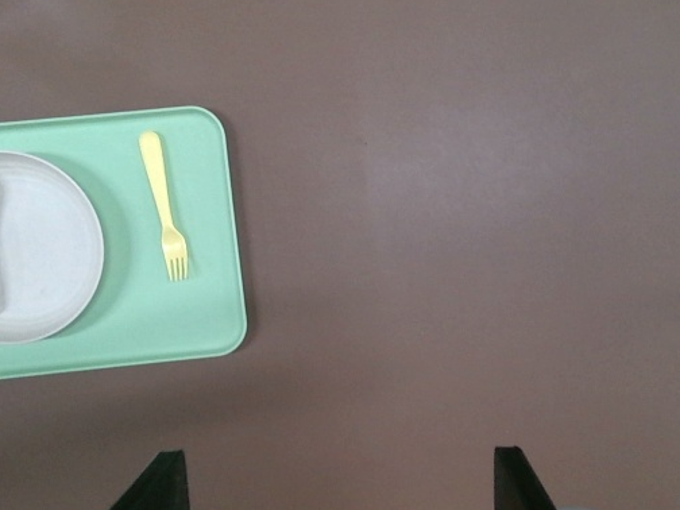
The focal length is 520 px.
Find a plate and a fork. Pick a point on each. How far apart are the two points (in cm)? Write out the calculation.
Plate: pixel (41, 252), depth ≈ 54.7 cm
Fork: pixel (176, 255), depth ≈ 55.7 cm
Offset in the image plane ≈ 14.0 cm
Depth offset = 55.7 - 54.7 = 1.0 cm
Total distance = √(offset in the image plane² + depth offset²) = √(14.0² + 1.0²) = 14.0 cm
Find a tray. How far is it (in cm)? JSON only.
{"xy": [143, 317], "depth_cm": 56.1}
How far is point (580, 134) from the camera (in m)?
0.58
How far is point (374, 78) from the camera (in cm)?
56.0
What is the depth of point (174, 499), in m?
0.14
